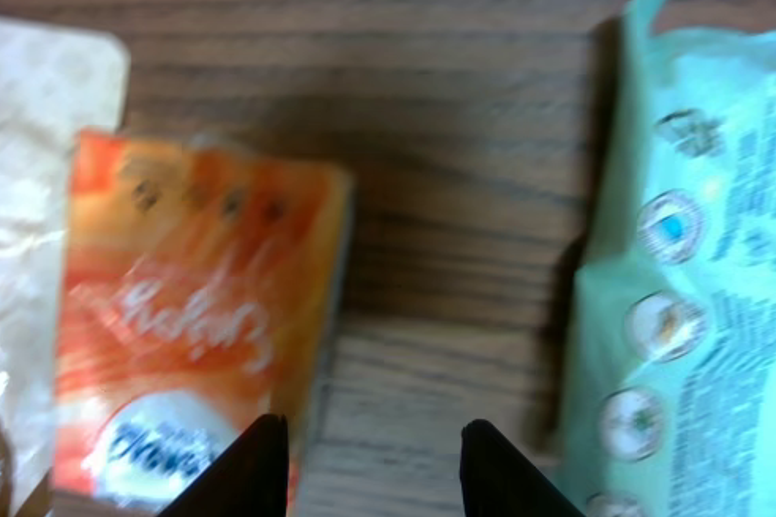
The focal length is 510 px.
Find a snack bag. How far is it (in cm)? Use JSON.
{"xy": [206, 234], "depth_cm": 9.3}
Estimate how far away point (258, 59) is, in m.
0.11
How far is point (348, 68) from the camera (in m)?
0.11
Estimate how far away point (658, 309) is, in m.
0.09
